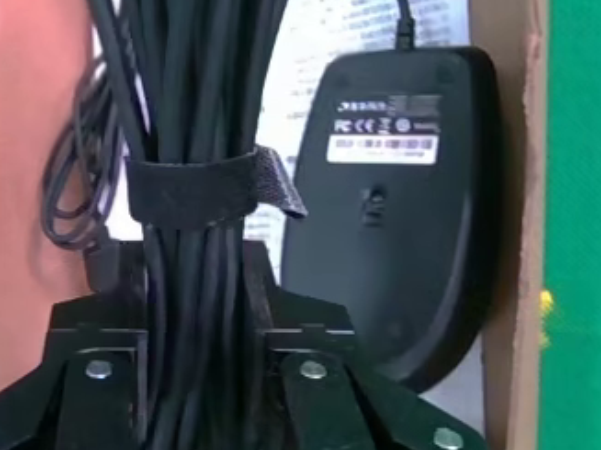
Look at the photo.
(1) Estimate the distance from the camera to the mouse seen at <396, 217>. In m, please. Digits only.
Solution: 0.232
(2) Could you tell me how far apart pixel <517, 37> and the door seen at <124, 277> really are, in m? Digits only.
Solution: not visible
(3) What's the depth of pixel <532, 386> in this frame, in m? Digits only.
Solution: 0.224
